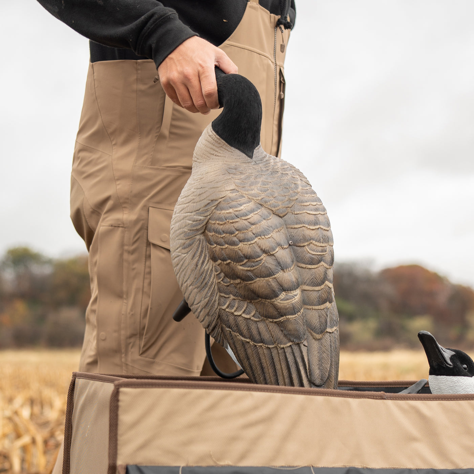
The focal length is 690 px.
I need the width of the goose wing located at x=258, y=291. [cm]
13.1
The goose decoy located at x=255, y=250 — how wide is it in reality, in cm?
25.8
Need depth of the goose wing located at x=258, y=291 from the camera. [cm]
110.1
